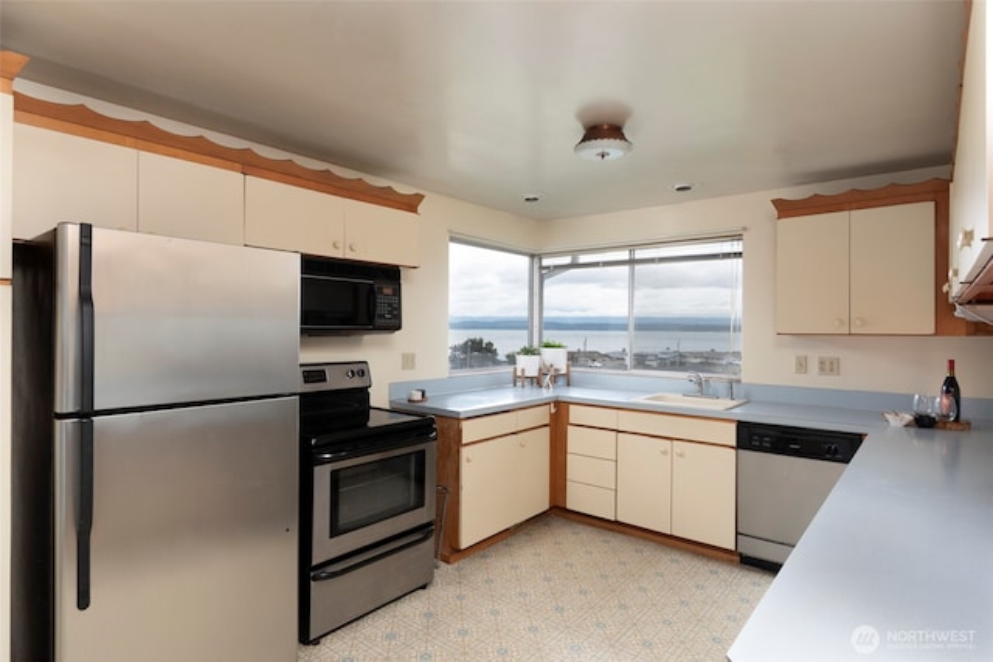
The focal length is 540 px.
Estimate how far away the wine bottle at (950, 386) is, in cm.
262.7
